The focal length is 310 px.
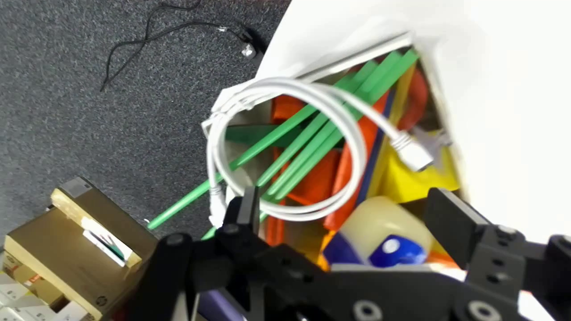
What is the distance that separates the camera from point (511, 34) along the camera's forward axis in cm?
24.6

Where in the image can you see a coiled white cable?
[358,149]

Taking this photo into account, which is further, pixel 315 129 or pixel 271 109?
pixel 271 109

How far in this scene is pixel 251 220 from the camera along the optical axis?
0.125 metres

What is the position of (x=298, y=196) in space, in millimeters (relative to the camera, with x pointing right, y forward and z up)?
(15, 271, -32)

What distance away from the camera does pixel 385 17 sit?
27.0 centimetres

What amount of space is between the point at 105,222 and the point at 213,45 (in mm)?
1155

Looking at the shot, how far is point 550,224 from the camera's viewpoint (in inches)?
11.60

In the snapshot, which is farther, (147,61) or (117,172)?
(117,172)

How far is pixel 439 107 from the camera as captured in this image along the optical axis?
7.92 inches

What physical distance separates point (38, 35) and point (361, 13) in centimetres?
169.5

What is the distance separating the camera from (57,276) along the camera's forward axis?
4.892 ft

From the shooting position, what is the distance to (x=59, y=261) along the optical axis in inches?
60.41

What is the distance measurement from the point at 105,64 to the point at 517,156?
4.939 ft

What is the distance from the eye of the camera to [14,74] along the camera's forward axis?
1.573 metres

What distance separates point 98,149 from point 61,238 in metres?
0.514

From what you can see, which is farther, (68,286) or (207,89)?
(68,286)

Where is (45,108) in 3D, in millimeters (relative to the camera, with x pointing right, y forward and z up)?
(-1233, 1602, 270)

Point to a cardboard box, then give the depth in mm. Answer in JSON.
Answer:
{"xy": [80, 250], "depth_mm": 1617}
